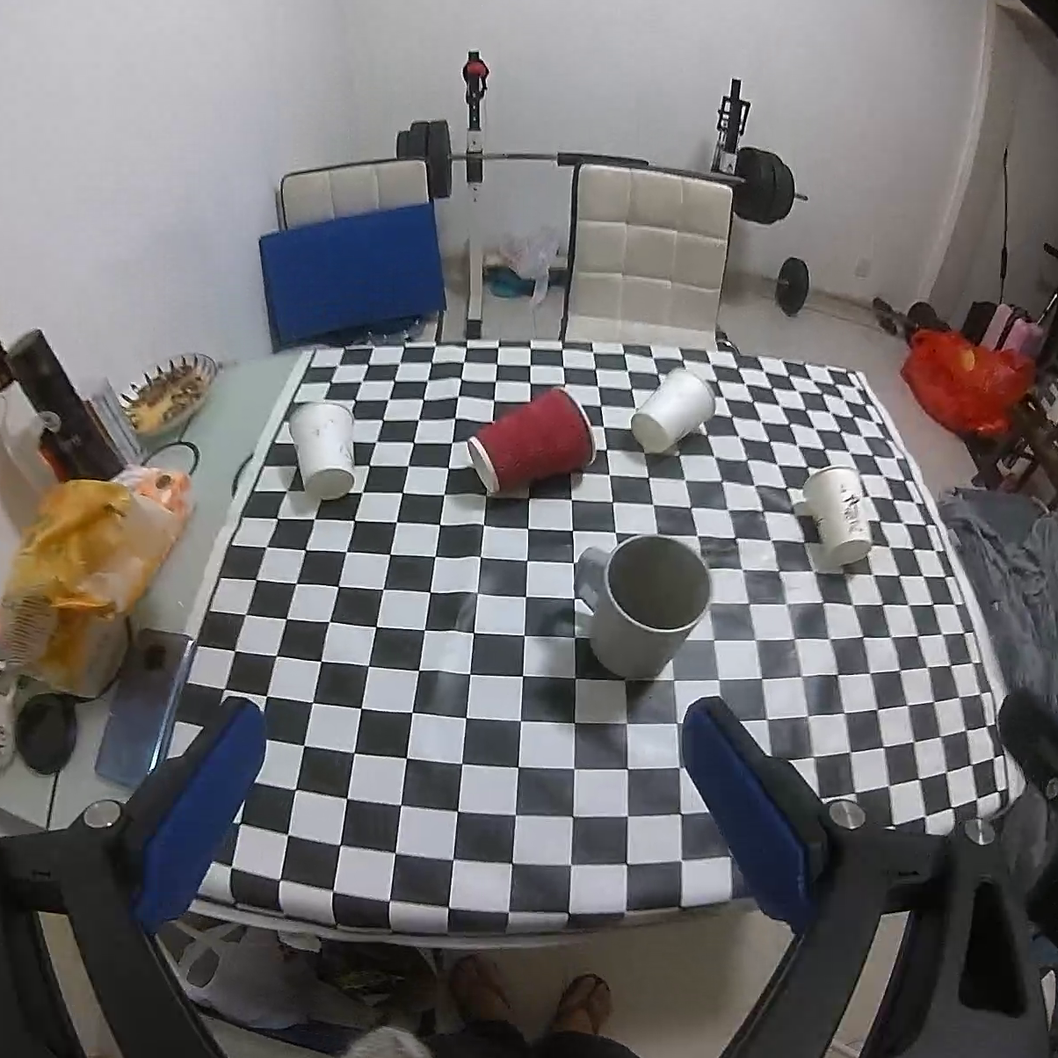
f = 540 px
<question>Where would you grab the white paper cup at pixel (322, 427), its right or left side, to pull it in toward the middle of the image?</question>
<answer>right</answer>
<question>Should a planner that only sees the left half of the picture be able to grasp the white paper cup at pixel (322, 427)?</question>
<answer>yes</answer>
